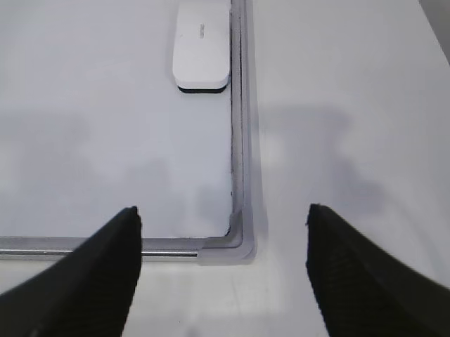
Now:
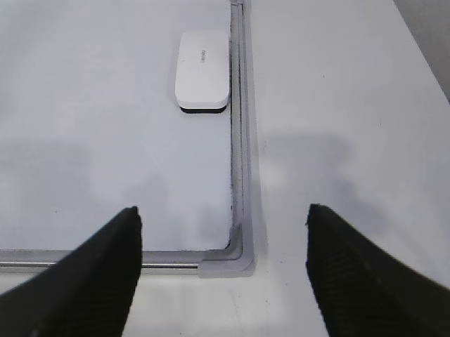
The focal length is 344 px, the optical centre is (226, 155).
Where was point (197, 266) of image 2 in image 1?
[197, 254]
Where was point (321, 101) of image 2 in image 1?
[326, 80]
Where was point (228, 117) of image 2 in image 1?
[228, 98]
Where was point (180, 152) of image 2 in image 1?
[178, 134]
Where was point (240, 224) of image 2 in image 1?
[240, 211]
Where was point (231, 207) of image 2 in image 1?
[231, 193]
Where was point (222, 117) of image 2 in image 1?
[222, 98]
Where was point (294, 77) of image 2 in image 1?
[298, 54]
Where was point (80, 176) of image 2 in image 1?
[75, 160]
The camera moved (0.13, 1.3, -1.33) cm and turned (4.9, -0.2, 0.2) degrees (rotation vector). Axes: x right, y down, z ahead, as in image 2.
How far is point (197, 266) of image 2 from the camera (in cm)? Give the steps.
Same point in image 1: (197, 254)
Lens distortion: small
Without the rotation = (197, 254) rotated by (-4.9, 0.2, -0.2) degrees = (198, 287)
Shift in y = 287 − 266 = 21 px
Pixels from centre = 287 − 155 = 132 px
Depth = (focal length × move down − pixels from centre × move ahead) / shift = (344 × 1.3 − 132 × (-1.33)) / 21 = (447.2 − (-175.56)) / 21 = 622.76 / 21 = 29.7 cm
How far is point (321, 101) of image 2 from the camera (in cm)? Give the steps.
Same point in image 1: (326, 80)
Lens distortion: small
Without the rotation = (326, 80) rotated by (-4.9, 0.2, -0.2) degrees = (326, 110)
Shift in y = 110 − 101 = 9 px, too small to triangulate
Depth ≈ 42.5 cm
